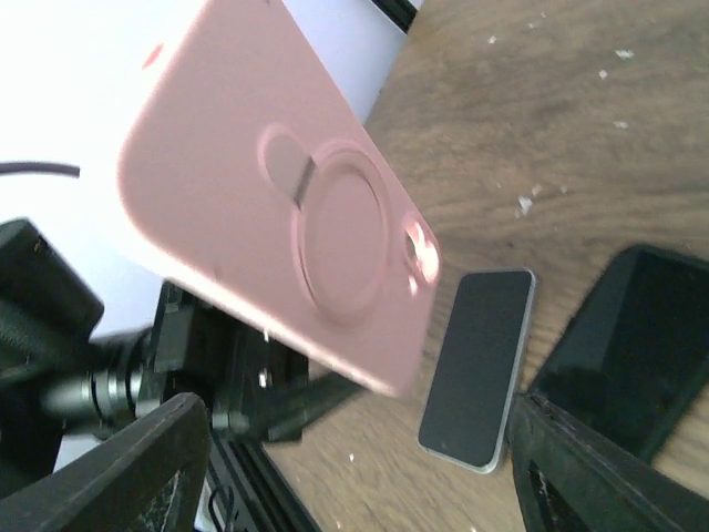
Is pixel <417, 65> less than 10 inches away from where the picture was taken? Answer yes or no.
No

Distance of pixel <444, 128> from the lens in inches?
Approx. 19.4 inches

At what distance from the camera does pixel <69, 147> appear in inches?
Approx. 20.8 inches

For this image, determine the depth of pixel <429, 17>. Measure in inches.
Approx. 25.3 inches

